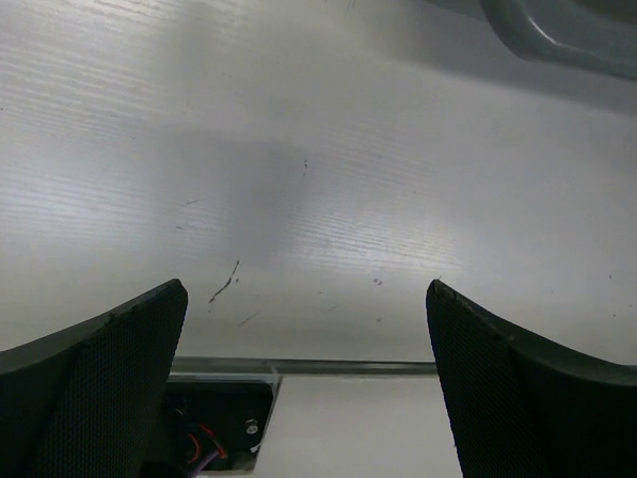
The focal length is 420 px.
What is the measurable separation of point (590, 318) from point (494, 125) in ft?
0.902

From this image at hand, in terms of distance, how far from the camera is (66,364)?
80 millimetres

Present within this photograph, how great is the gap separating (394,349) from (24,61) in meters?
0.343

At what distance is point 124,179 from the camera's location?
0.258 metres

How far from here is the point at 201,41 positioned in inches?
9.31

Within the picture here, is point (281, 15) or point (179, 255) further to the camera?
point (179, 255)

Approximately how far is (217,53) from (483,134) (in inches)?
7.83

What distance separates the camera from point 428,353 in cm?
40.4

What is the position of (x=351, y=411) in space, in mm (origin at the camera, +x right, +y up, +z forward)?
(32, -166, 402)

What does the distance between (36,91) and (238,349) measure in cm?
22.2

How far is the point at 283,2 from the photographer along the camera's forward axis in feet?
0.784

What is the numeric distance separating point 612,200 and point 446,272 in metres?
0.174

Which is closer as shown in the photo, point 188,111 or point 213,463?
point 188,111

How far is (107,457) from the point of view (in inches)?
3.75

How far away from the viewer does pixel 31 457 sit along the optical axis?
0.233 feet

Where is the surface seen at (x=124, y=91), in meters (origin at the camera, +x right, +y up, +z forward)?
(-0.110, 0.084, 0.237)

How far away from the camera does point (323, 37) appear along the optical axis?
253 mm

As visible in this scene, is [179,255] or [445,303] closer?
[445,303]

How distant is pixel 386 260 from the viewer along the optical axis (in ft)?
1.115

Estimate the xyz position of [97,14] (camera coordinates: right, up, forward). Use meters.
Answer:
(-0.116, 0.118, 0.218)

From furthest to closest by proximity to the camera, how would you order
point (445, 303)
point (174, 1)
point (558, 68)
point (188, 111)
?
point (558, 68), point (188, 111), point (174, 1), point (445, 303)

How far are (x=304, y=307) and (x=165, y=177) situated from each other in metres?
0.147

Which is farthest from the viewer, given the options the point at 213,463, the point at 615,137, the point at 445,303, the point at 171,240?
the point at 213,463
